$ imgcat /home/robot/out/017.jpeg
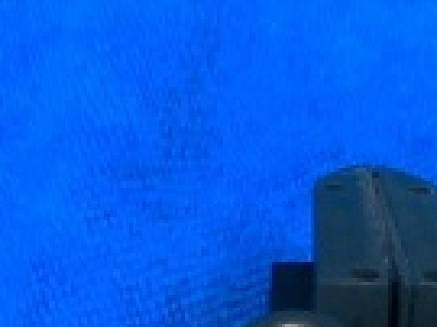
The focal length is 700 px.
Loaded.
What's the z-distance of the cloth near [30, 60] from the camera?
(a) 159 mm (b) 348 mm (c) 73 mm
a

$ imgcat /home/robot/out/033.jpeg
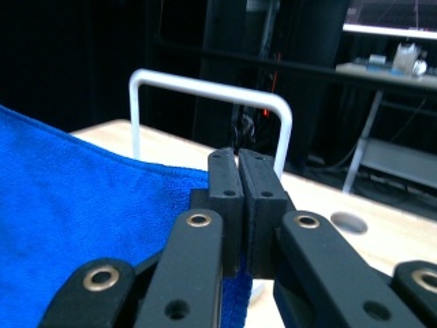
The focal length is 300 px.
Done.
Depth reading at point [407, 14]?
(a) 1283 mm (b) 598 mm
a

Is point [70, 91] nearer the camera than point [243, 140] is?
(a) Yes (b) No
a

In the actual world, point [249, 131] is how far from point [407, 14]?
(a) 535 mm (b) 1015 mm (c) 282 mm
b

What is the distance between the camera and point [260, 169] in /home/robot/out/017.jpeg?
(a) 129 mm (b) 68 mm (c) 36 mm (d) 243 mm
a

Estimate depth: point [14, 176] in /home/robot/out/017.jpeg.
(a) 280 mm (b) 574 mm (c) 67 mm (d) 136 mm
d

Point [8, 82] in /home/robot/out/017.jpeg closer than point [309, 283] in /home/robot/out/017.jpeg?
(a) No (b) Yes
a

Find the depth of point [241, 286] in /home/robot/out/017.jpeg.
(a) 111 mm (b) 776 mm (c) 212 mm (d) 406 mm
a

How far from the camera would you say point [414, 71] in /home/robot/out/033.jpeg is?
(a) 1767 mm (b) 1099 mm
b

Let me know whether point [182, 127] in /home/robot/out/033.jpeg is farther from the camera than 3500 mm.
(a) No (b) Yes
a

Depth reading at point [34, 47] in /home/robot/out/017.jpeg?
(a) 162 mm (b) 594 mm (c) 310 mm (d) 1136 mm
a

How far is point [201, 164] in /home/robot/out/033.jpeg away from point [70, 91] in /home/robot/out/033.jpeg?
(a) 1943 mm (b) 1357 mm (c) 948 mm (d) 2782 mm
c

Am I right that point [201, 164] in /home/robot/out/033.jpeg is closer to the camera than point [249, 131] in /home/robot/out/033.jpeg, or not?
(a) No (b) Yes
b

